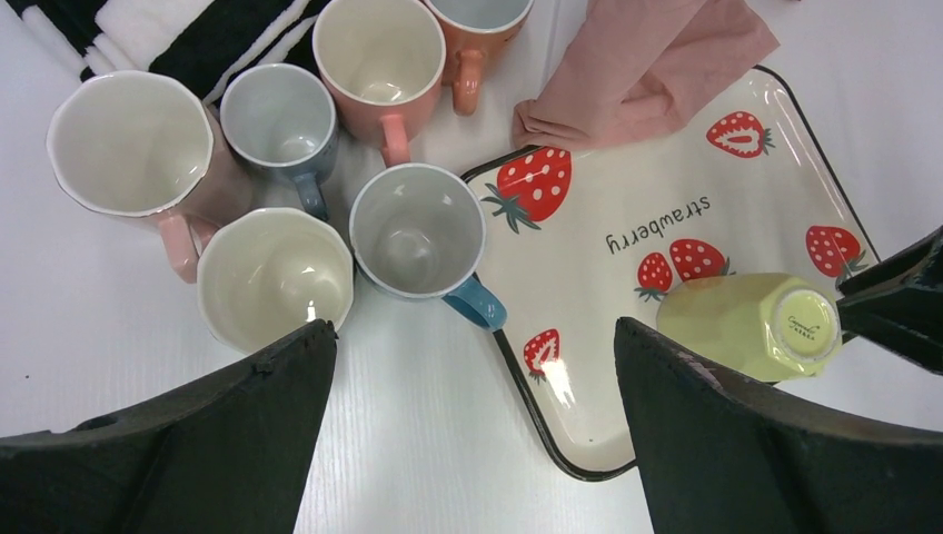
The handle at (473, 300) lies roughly 15.1 centimeters from the fingertips.
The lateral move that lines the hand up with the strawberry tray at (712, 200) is 21.4 centimeters right.
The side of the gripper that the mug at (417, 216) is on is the left.
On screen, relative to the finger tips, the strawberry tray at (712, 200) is higher.
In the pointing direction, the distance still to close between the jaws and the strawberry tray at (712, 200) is 23.8 centimeters.
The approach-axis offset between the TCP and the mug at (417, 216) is 17.8 centimeters.
